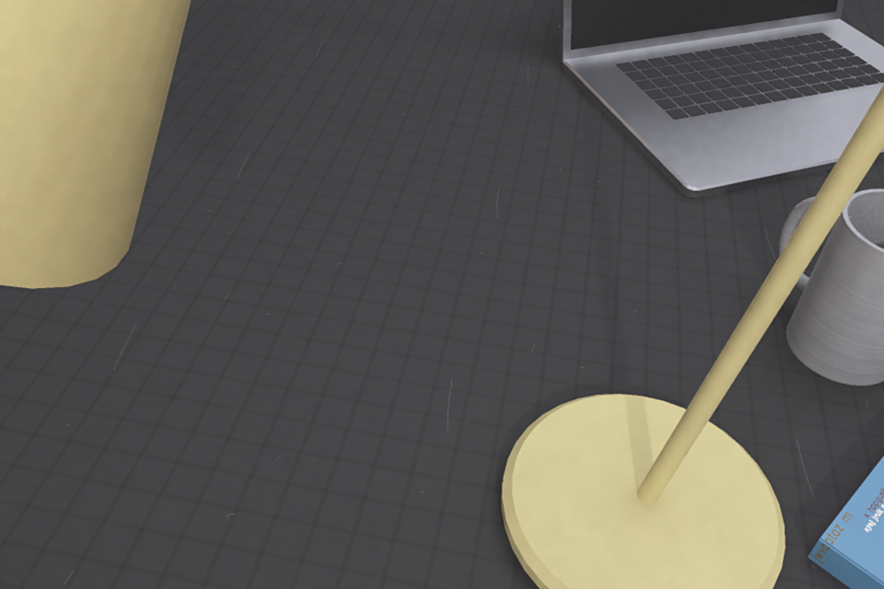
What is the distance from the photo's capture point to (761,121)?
0.79 meters

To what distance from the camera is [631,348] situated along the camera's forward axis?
0.58 metres

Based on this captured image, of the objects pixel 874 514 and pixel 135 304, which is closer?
pixel 874 514

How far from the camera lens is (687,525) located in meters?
0.46

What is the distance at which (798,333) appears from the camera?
0.57 m

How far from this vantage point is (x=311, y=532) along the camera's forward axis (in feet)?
1.52

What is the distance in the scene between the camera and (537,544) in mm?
445

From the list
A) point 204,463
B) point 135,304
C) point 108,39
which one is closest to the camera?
point 108,39

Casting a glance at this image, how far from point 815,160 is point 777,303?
427 mm

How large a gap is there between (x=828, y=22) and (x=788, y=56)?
114mm

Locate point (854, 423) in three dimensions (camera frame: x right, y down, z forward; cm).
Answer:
(26.6, 8.3, 53.8)

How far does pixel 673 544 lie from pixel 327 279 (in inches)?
12.05

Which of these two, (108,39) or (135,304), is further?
(135,304)

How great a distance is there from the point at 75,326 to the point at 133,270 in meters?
0.06

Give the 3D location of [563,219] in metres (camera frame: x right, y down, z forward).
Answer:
(0.099, -0.061, 0.683)

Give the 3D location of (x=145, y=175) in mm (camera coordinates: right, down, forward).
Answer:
(-74, -30, 207)

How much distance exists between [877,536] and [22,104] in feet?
1.53

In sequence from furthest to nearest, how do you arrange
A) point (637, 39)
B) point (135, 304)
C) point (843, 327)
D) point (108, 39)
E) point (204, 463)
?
point (637, 39), point (135, 304), point (843, 327), point (204, 463), point (108, 39)

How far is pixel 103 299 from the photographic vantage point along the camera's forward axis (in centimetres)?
59.2

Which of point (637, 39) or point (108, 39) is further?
point (637, 39)

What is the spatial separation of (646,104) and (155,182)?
0.46 m

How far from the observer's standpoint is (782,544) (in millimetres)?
454

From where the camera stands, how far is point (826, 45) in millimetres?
908
